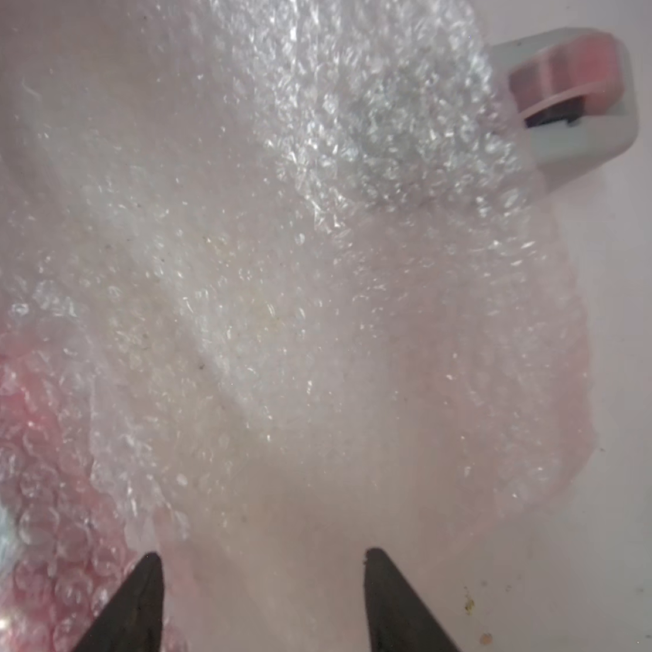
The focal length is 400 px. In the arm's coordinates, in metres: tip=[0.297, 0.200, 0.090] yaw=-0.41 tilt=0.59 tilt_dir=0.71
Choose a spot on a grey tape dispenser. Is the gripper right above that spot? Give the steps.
Grey tape dispenser: pixel (570, 94)
Spot straight below the gripper: (221, 483)
Error right in the image ≈ 0.134 m
Error up in the image ≈ 0.153 m
Image right, in the arm's axes = (cos(yaw), sin(yaw)) = (cos(-0.41), sin(-0.41)) = (0.917, -0.399)
Image up, in the arm's axes = (-sin(yaw), cos(yaw)) = (0.399, 0.917)
Move = error right × image right + error up × image up = 0.134 × (0.917, -0.399) + 0.153 × (0.399, 0.917) = (0.184, 0.087) m
Target = tip + move = (0.297, 0.200) + (0.184, 0.087) = (0.481, 0.287) m
Length of the move = √(0.184² + 0.087²) = 0.204 m
Lined up (within 0.02 m)? 0.204 ≥ 0.02, so no
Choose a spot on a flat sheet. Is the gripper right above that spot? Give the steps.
Flat sheet: pixel (271, 300)
Spot straight below the gripper: (221, 483)
Error right in the image ≈ 0.022 m
Error up in the image ≈ 0.076 m
Image right, in the arm's axes = (cos(yaw), sin(yaw)) = (cos(-0.41), sin(-0.41)) = (0.917, -0.399)
Image up, in the arm's axes = (-sin(yaw), cos(yaw)) = (0.399, 0.917)
Move = error right × image right + error up × image up = 0.022 × (0.917, -0.399) + 0.076 × (0.399, 0.917) = (0.050, 0.061) m
Target = tip + move = (0.297, 0.200) + (0.050, 0.061) = (0.347, 0.261) m
Length of the move = √(0.050² + 0.061²) = 0.079 m
Lined up (within 0.02 m)? 0.079 ≥ 0.02, so no
